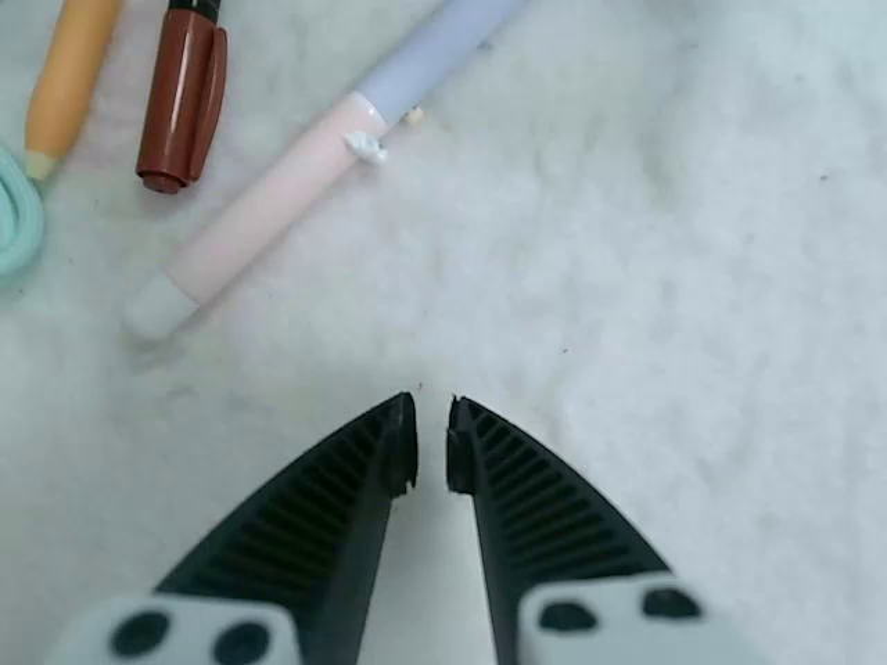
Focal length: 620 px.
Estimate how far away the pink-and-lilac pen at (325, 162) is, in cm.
14.9
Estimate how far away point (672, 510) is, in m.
0.164
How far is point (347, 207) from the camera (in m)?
0.170
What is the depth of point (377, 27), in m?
0.174
